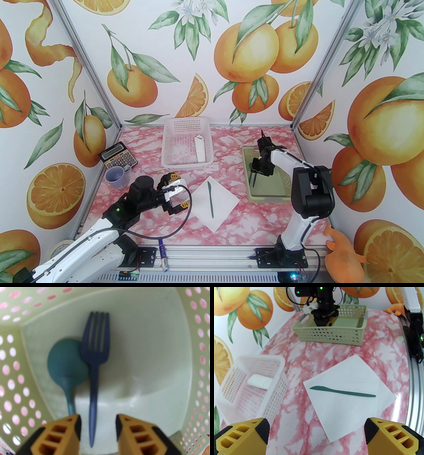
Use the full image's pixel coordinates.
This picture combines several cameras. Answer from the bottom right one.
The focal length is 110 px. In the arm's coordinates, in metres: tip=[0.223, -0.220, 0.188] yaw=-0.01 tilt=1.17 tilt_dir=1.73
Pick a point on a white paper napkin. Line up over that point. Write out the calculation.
White paper napkin: pixel (347, 411)
Where the gripper would land: (338, 435)
Offset right in the picture ≈ 0.029 m
Offset up in the picture ≈ 0.056 m
Picture right, in the arm's axes = (cos(yaw), sin(yaw)) = (cos(-0.01), sin(-0.01)) = (1.000, -0.010)
Picture up, in the arm's axes = (-sin(yaw), cos(yaw)) = (0.010, 1.000)
Move = offset right · picture right + offset up · picture up = 0.029 · (1.000, -0.010) + 0.056 · (0.010, 1.000) = (0.030, 0.056) m
Target = tip + move = (0.223, -0.220) + (0.030, 0.056) = (0.253, -0.164) m
Length of the move = √(0.030² + 0.056²) = 0.064 m
Already lined up (within 0.02 m)? 0.064 ≥ 0.02, so no
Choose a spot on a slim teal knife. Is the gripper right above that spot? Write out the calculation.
Slim teal knife: pixel (343, 391)
Where the gripper would land: (338, 435)
Offset right in the picture ≈ 0.027 m
Offset up in the picture ≈ 0.114 m
Picture right, in the arm's axes = (cos(yaw), sin(yaw)) = (cos(-0.01), sin(-0.01)) = (1.000, -0.010)
Picture up, in the arm's axes = (-sin(yaw), cos(yaw)) = (0.010, 1.000)
Move = offset right · picture right + offset up · picture up = 0.027 · (1.000, -0.010) + 0.114 · (0.010, 1.000) = (0.028, 0.114) m
Target = tip + move = (0.223, -0.220) + (0.028, 0.114) = (0.251, -0.106) m
Length of the move = √(0.028² + 0.114²) = 0.117 m
Lined up (within 0.02 m)? 0.117 ≥ 0.02, so no
